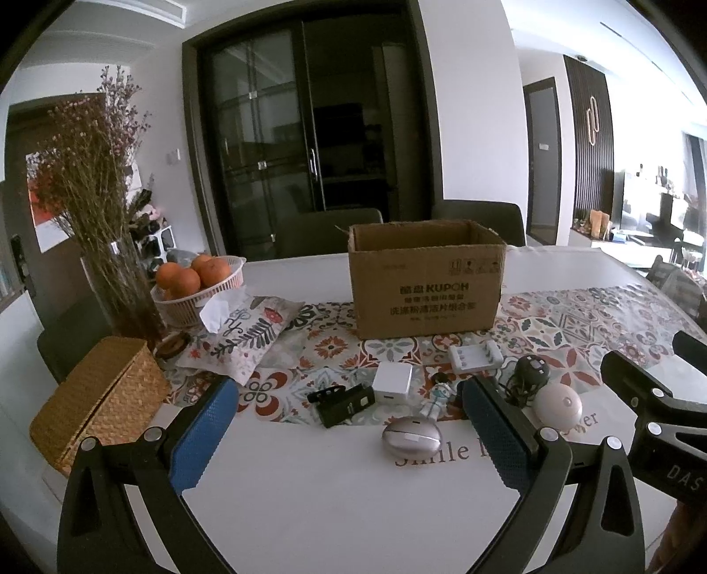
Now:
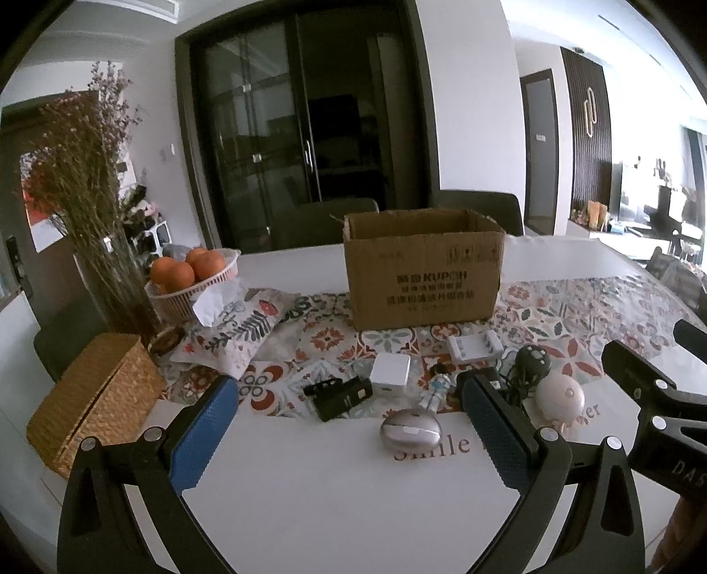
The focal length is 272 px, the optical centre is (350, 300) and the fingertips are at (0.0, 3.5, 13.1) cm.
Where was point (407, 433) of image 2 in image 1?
[408, 439]
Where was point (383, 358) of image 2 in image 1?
[385, 367]
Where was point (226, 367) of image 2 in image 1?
[232, 373]
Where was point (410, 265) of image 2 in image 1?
[413, 276]
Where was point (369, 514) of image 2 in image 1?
[370, 517]
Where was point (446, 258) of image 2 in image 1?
[448, 269]
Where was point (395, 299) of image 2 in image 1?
[398, 309]
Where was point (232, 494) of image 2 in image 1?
[235, 496]
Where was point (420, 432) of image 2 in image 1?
[421, 439]
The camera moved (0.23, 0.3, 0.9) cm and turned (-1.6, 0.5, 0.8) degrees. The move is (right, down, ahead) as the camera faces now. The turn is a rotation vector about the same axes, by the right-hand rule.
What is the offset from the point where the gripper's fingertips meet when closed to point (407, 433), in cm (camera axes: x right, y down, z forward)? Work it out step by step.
In image 1: (408, 439)
Lens distortion: too large to triangulate
Estimated depth ~ 23.5 cm
Right of the camera ~ 5.5 cm
Down from the camera ~ 12.8 cm
Offset = (right, down, depth) - fingertips = (5.5, 12.8, 23.5) - (0.0, 3.5, 13.1) = (5.5, 9.3, 10.4) cm
Between the fingers? no
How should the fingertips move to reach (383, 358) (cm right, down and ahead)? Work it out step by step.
In image 1: (385, 367)
Lens distortion: small
With the camera's turn undone = (385, 367) rotated by (1.6, -0.5, -0.8) degrees = (383, 358)
Parallax in x = 383 - 383 = 0 px, too small to triangulate
Estimated depth ~ 33.6 cm
Right of the camera = (x - centre x) * depth / focal length = (383 - 350) * 33.6 / 272 = 4.1 cm
Down from the camera = (y - centre y) * depth / focal length = (358 - 300) * 33.6 / 272 = 7.2 cm
Offset = (right, down, depth) - fingertips = (4.1, 7.2, 33.6) - (0.0, 3.5, 13.1) = (4.1, 3.7, 20.5) cm
Between the fingers? no
